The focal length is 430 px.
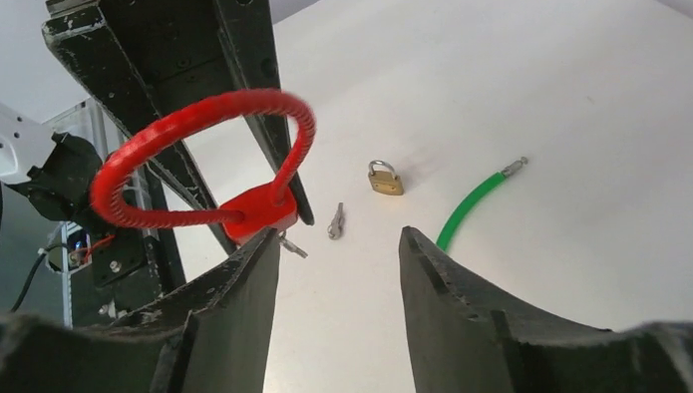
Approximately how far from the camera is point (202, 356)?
0.227 feet

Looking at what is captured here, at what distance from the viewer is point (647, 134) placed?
1.510 feet

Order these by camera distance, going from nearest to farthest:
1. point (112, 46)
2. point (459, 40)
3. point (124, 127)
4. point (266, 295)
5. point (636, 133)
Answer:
point (266, 295), point (112, 46), point (124, 127), point (636, 133), point (459, 40)

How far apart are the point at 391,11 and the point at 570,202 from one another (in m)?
0.421

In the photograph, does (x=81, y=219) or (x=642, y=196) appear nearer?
(x=642, y=196)

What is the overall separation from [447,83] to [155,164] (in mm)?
464

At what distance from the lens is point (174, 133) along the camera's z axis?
86 millimetres

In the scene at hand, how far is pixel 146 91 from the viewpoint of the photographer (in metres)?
0.171

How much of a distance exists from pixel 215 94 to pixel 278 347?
0.308 metres

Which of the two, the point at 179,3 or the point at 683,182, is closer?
the point at 179,3

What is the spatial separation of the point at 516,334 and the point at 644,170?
0.473m

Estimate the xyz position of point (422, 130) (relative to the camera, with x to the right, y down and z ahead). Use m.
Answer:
(0.096, -0.084, 0.543)

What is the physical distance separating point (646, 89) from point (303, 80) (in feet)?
1.463

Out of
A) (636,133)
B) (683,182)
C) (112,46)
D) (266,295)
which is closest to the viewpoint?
(266,295)

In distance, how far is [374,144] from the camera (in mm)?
551

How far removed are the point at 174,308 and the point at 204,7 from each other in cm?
13.9

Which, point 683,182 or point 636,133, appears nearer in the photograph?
point 683,182

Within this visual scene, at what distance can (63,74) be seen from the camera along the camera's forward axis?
2.388 ft

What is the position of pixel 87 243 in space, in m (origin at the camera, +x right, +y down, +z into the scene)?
(-0.352, 0.064, 0.580)

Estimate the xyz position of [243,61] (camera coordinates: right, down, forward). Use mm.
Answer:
(-44, -57, 181)

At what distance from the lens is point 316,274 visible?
0.476 m

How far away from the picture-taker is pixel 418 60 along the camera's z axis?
611 millimetres

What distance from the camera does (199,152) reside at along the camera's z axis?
2.064ft
